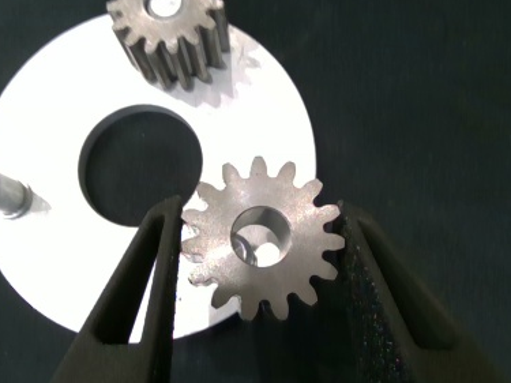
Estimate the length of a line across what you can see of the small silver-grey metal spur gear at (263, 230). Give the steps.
Actual size ≈ 3.6 cm
Opposite edges: (263, 160), (263, 300)
Apparent size = 300 - 160 = 140 px
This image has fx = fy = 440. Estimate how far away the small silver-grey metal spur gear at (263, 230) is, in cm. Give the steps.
Distance from the camera = focal length × actual size / apparent size = 440 × 3.6 / 140 = 11.3 cm
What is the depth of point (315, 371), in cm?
16.4
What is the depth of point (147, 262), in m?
0.098
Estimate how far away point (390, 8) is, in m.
0.186
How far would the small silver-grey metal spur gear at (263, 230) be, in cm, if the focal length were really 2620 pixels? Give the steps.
Distance from the camera = focal length × actual size / apparent size = 2620 × 3.6 / 140 = 67.4 cm
